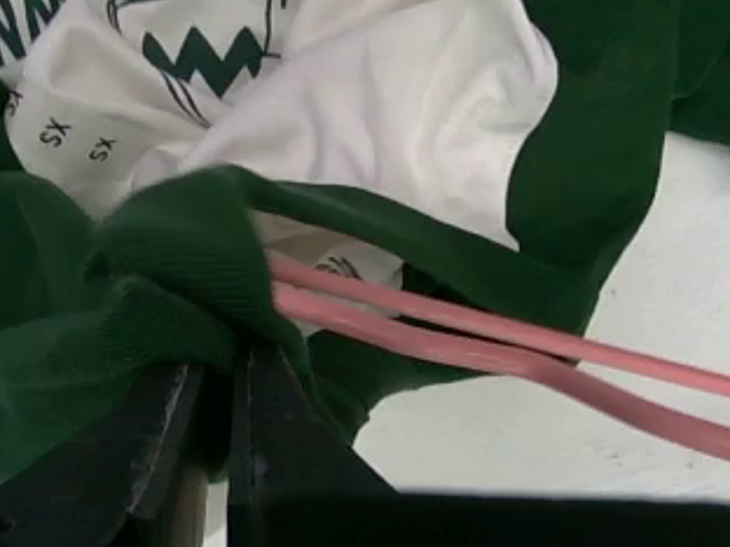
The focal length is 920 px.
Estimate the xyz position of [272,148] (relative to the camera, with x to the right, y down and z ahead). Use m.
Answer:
(-0.027, -0.036, 0.264)

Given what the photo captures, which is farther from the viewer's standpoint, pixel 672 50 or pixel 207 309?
pixel 672 50

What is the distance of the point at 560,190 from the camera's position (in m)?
0.30

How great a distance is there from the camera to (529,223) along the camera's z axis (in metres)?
0.31

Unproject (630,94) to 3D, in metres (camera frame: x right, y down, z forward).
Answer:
(0.084, -0.058, 0.303)

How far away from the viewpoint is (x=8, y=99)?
294mm

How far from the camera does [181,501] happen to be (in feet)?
0.32

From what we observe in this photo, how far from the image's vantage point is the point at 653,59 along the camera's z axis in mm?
304

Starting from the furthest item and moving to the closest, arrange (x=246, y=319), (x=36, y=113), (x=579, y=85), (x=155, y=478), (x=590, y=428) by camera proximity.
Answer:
(x=590, y=428), (x=579, y=85), (x=36, y=113), (x=246, y=319), (x=155, y=478)

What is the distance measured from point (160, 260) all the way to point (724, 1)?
269 millimetres

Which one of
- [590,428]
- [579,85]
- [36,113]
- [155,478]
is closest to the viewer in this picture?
[155,478]

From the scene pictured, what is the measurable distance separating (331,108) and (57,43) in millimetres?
88

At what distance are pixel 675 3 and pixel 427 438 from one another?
19.5 centimetres

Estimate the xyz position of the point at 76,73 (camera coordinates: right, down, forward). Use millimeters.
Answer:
(-91, -63, 279)

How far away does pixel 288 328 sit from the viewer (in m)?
0.14

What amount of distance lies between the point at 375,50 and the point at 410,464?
18.7 centimetres

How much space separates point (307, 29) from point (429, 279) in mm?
90

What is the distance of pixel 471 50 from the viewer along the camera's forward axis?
29.5 cm

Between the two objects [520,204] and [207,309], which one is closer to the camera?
[207,309]

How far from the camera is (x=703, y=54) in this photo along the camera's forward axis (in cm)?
33.5

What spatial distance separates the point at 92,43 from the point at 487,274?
0.14 metres

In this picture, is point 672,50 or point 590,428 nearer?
point 672,50

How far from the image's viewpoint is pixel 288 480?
0.284 ft
